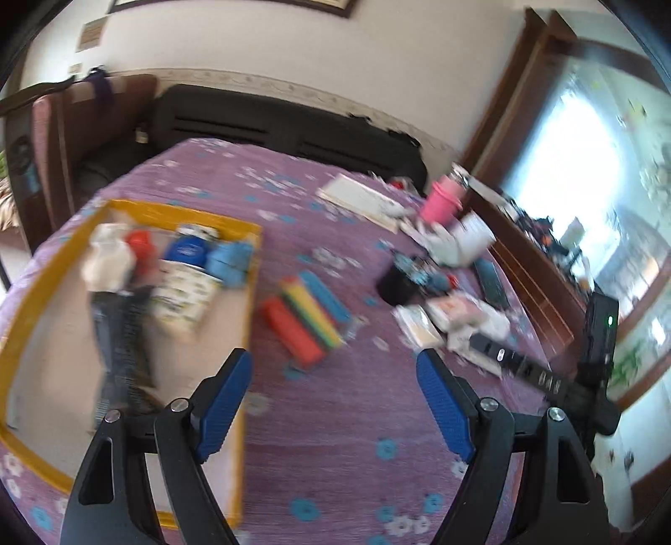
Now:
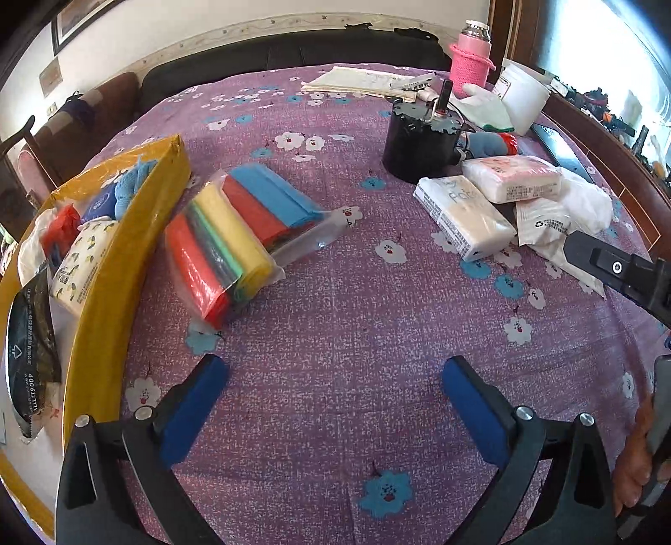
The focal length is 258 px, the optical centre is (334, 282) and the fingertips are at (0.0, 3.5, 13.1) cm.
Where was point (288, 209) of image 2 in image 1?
[337, 312]
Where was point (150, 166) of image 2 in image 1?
[252, 252]
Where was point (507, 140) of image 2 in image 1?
[452, 281]
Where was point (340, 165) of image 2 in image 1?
[354, 284]
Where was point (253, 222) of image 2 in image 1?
[324, 317]
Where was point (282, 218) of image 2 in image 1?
[335, 317]
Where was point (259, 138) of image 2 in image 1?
[301, 244]
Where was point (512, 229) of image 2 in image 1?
[444, 342]
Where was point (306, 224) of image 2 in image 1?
[345, 322]
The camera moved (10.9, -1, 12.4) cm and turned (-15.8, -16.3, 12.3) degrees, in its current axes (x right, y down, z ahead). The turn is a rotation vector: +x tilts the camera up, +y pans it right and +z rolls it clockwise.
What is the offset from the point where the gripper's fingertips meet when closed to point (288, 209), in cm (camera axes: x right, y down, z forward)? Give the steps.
Same point in image 1: (337, 312)
Lens distortion: small
With the camera's turn undone = (337, 312) rotated by (15.8, 16.3, -12.3) degrees = (412, 230)
Parallax in x = 412 − 288 = 124 px
Pixels from centre = 412 − 334 = 78 px
Depth = (focal length × move right − pixels from centre × move ahead) / parallax = (258 × 10.9 − 78 × 12.4) / 124 = (2812.2 − 967.2) / 124 = 1845 / 124 = 14.9 cm
Right of the camera ≈ -2.8 cm
Down from the camera ≈ -4.3 cm
Offset = (right, down, depth) − fingertips = (-2.8, -4.3, 14.9) − (0.0, 3.5, 13.1) = (-2.8, -7.8, 1.8) cm
Between the fingers? no
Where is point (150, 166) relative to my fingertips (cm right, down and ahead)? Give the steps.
Same point in image 1: (252, 252)
Lens distortion: too large to triangulate
Depth by eye ≈ 14.0 cm
Right of the camera ≈ -13.6 cm
Down from the camera ≈ -8.6 cm
Offset = (right, down, depth) − fingertips = (-13.6, -8.6, 14.0) − (0.0, 3.5, 13.1) = (-13.6, -12.1, 0.9) cm
Between the fingers? no
